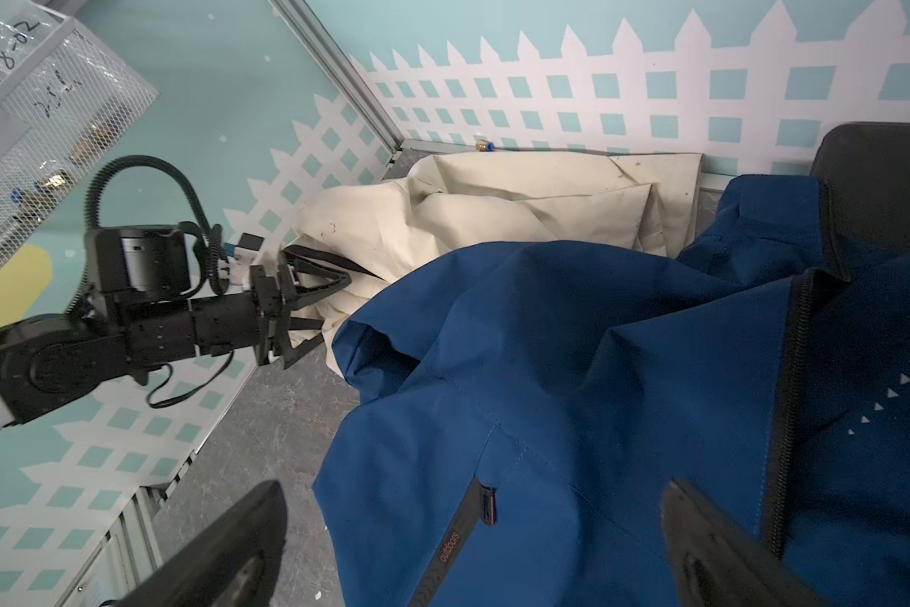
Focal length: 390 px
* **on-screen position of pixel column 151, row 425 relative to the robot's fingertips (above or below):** above
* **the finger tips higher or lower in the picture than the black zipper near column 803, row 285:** lower
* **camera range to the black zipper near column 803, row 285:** 21 centimetres
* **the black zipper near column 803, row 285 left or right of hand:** right
